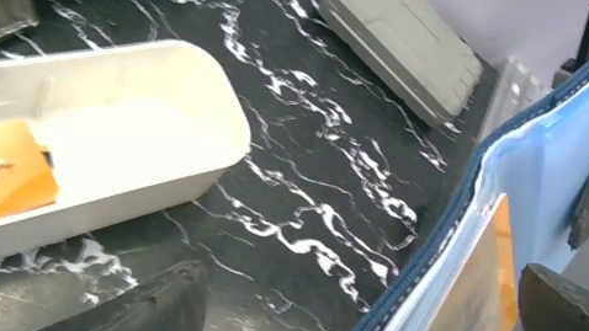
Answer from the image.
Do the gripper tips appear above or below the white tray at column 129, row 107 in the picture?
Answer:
below
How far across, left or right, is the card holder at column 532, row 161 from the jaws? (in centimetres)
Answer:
5.0 cm right
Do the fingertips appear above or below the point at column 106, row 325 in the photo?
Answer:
above
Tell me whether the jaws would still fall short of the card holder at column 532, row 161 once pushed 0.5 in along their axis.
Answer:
yep
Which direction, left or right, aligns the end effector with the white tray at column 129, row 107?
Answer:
left
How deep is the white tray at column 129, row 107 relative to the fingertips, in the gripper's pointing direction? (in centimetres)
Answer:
26.0 cm
